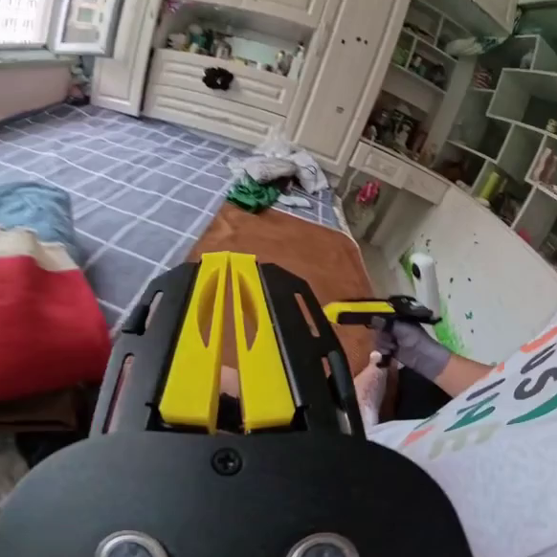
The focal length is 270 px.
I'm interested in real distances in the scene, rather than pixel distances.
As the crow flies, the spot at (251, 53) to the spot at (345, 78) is 115 cm.
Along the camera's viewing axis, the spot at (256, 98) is 251 cm out.
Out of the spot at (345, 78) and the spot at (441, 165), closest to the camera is the spot at (345, 78).
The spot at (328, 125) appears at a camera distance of 269 cm.
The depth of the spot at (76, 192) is 110 cm.
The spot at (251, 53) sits 246 cm from the camera.
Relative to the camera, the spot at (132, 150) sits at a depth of 183 cm.
